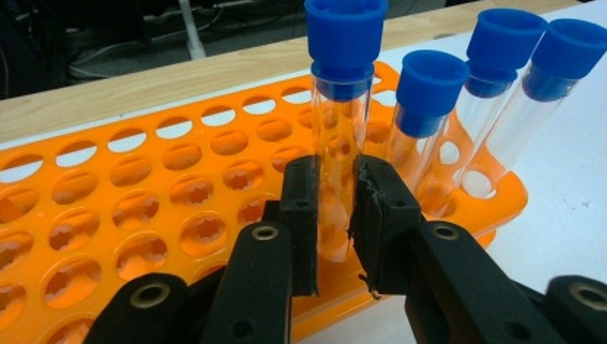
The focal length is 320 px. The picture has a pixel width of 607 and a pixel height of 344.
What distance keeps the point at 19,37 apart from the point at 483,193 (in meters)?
1.440

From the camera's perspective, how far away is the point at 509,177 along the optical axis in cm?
13.8

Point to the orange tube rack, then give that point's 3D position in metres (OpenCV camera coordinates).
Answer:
(106, 217), at (-0.079, 0.018, 0.126)

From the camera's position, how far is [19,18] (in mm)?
1209

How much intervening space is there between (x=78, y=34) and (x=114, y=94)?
180.4 centimetres

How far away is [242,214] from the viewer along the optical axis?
0.129 meters

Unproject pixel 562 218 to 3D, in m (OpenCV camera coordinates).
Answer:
(0.149, 0.027, 0.180)

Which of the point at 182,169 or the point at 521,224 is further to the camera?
the point at 521,224

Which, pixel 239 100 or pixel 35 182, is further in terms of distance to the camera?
pixel 239 100

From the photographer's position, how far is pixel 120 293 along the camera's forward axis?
5.9 centimetres

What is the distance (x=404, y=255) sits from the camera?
0.077 m

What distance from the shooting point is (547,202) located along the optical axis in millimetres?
188

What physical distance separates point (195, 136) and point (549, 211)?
0.666ft

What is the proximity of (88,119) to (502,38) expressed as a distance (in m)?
0.302

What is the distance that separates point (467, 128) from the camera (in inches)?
3.95

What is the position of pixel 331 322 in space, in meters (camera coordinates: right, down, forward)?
(0.012, 0.064, 0.134)

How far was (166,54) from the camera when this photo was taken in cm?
156.4

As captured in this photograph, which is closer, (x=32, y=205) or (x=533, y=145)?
(x=32, y=205)
